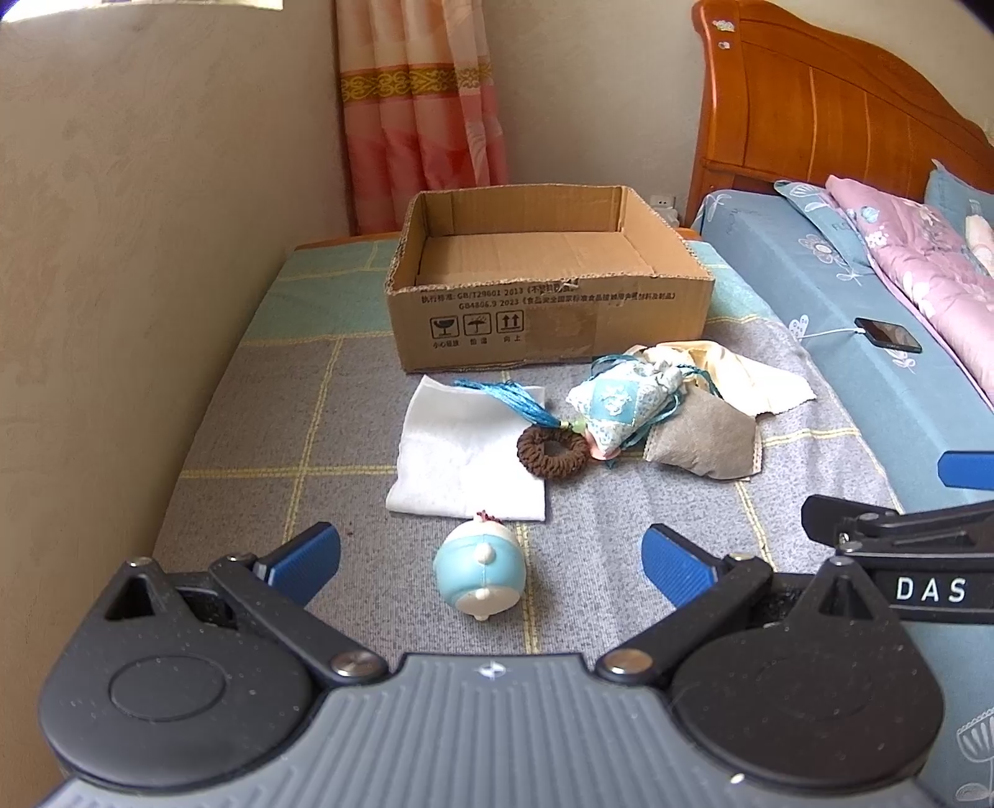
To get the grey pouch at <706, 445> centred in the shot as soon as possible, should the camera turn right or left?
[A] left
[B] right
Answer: B
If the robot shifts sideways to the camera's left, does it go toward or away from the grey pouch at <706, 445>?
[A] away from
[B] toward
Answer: A
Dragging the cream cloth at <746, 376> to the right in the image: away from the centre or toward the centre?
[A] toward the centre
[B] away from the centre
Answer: B
